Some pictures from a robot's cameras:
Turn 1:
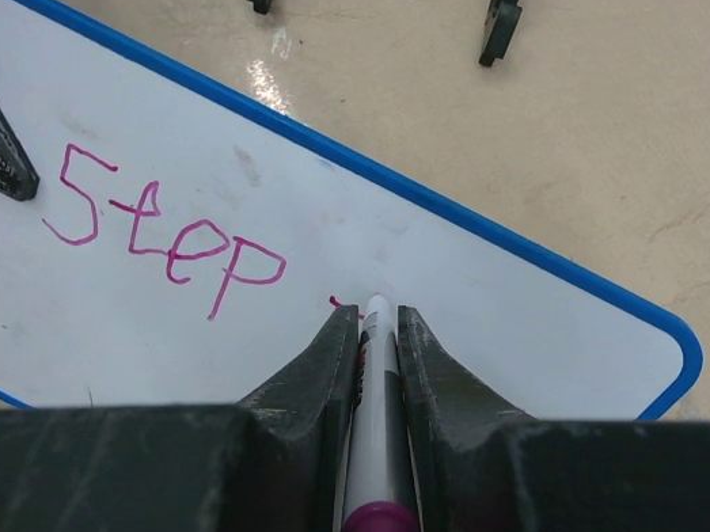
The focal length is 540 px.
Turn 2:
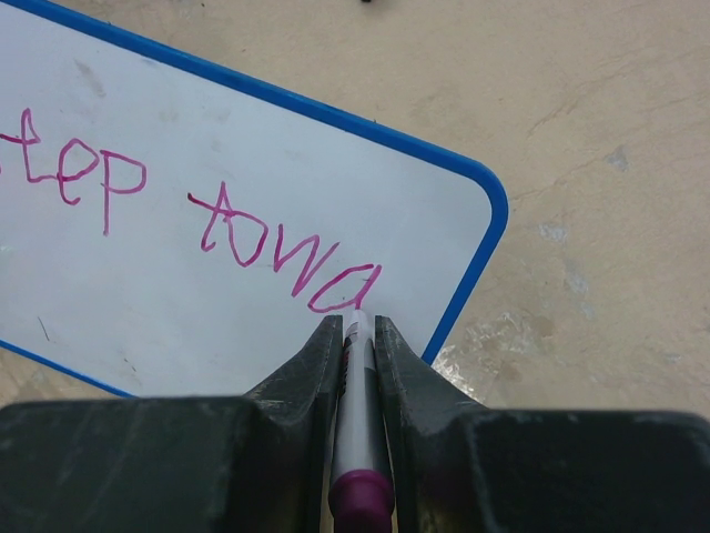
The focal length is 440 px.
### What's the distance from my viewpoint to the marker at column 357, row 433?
89 mm.

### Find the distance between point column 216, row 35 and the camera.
313 mm.

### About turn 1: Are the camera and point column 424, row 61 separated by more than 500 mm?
No.

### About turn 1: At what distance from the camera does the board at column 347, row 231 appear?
191 mm.

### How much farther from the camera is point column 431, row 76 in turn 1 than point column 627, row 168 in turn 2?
46 mm.

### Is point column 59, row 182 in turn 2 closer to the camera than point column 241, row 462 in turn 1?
No.

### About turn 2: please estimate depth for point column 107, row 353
254 mm.

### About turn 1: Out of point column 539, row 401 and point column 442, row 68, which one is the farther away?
Point column 442, row 68.

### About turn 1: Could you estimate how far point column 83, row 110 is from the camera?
197 mm.

